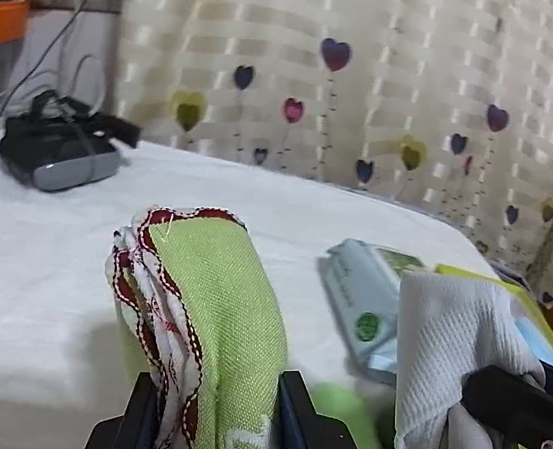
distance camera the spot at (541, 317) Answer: It's about 44.7 cm away.
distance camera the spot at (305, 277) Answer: It's about 41.9 cm away.
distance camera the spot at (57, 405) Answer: It's about 21.0 cm away.
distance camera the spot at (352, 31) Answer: It's about 73.2 cm away.
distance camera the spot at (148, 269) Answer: It's about 11.9 cm away.
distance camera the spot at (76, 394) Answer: It's about 22.3 cm away.
